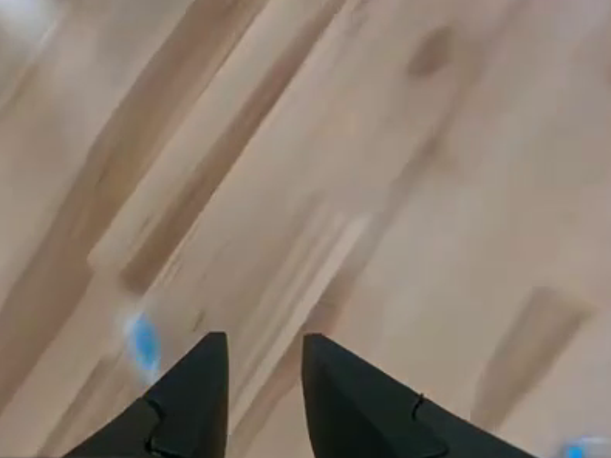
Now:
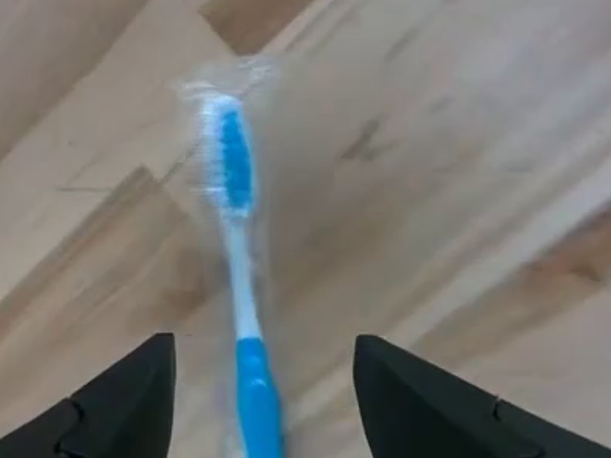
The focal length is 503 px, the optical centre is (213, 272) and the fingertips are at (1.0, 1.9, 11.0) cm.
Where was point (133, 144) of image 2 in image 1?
[95, 349]
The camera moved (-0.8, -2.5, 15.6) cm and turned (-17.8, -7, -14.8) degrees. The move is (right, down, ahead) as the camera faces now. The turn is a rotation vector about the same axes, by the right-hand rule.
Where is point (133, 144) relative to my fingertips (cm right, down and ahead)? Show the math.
Same point in image 1: (95, 349)
Lens distortion: small
With the camera's turn undone = (95, 349) rotated by (17.8, 7, 14.8) degrees = (162, 168)
Disparity in x = 162 - 133 = 29 px
Pixels from centre = 162 - 213 = -51 px
Depth = (focal length * move right - pixels from centre * move ahead) / disparity = (503 * (-0.8) - (-51) * 15.6) / 29 = (-402.4 - (-795.6)) / 29 = 393.2 / 29 = 13.6 cm
Right of the camera = (x - centre x) * depth / focal length = (133 - 213) * 13.6 / 503 = -2.2 cm
Down from the camera = (y - centre y) * depth / focal length = (144 - 272) * 13.6 / 503 = -3.5 cm
Offset = (right, down, depth) - fingertips = (-2.2, -3.5, 13.6) - (1.0, 1.9, 11.0) = (-3.2, -5.4, 2.6) cm
Between the fingers? no
